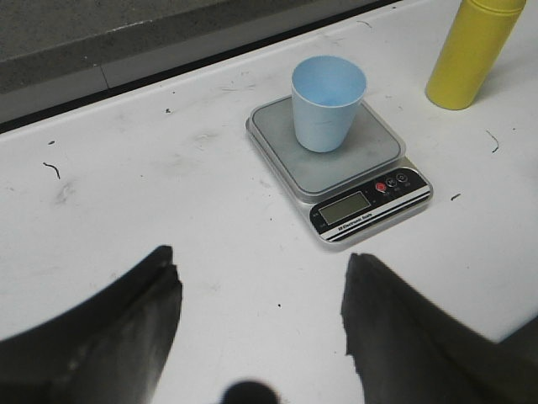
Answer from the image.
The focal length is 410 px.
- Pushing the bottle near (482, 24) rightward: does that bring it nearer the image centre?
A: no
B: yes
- A
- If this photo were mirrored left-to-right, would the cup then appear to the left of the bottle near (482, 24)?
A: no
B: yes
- A
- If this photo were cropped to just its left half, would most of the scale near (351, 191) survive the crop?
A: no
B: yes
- A
